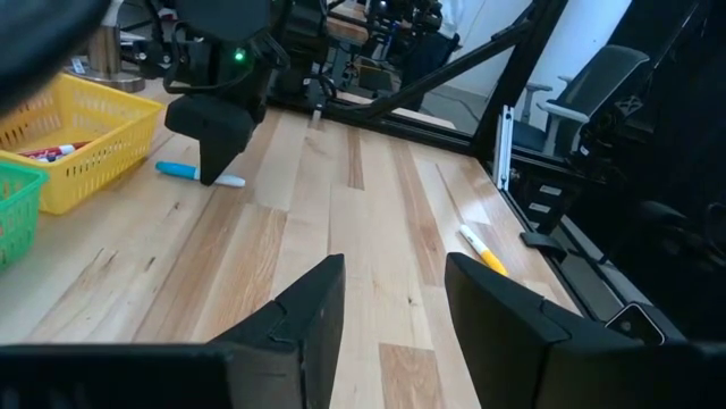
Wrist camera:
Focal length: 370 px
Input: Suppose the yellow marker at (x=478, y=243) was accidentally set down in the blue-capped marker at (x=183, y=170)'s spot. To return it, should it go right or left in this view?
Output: right
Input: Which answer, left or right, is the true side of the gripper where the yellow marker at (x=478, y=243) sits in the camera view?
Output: right
